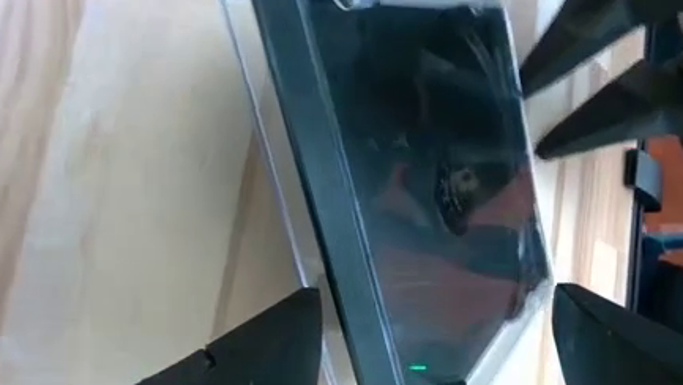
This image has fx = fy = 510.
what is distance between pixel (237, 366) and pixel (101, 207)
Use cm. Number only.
6.4
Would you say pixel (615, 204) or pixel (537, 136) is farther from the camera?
pixel (615, 204)
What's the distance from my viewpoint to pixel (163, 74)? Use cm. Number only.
12.9
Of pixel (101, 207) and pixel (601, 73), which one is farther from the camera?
pixel (601, 73)
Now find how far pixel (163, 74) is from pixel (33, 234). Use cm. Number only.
4.6
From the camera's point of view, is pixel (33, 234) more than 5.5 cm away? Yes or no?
yes
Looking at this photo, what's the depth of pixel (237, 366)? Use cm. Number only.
7.0
